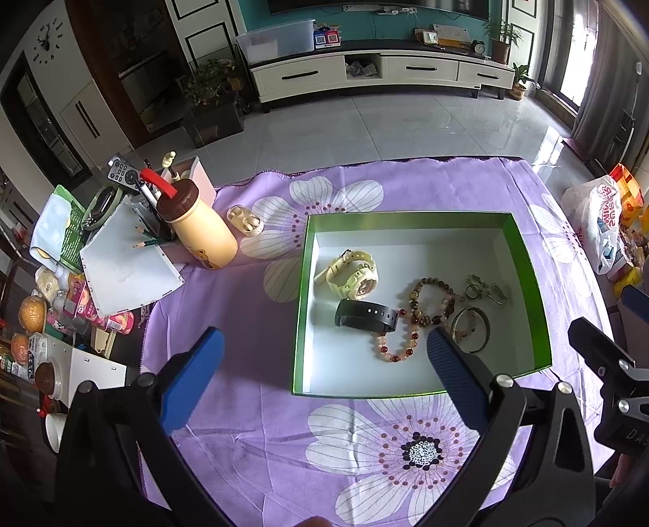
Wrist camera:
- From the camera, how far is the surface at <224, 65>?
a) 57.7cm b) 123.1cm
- b)
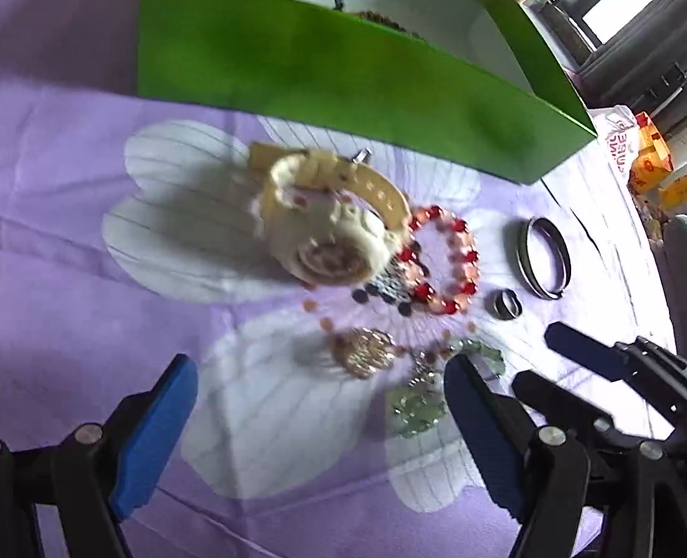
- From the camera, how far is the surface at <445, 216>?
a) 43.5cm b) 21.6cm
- b)
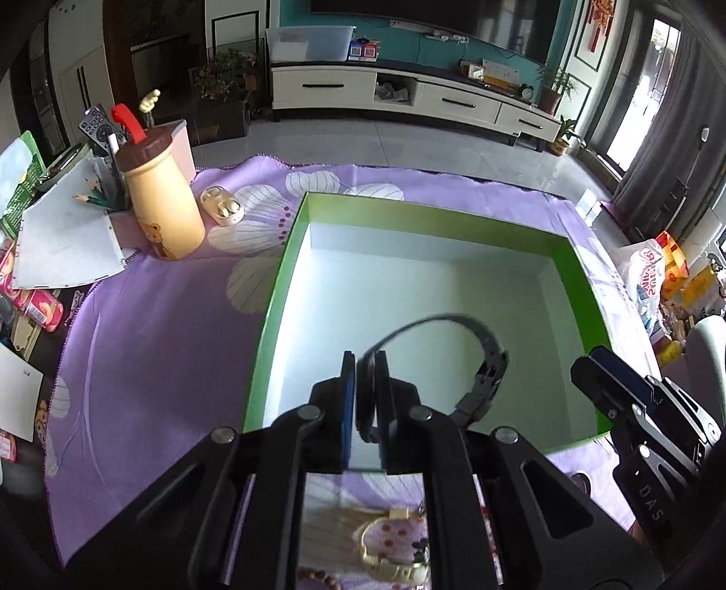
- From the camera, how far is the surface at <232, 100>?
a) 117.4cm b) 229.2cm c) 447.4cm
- a)
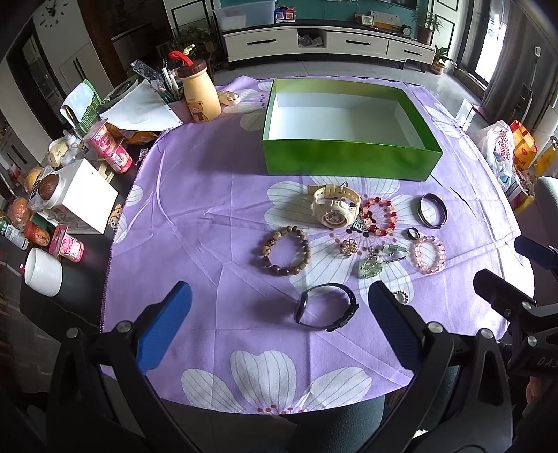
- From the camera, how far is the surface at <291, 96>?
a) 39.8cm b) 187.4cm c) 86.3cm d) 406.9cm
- a)
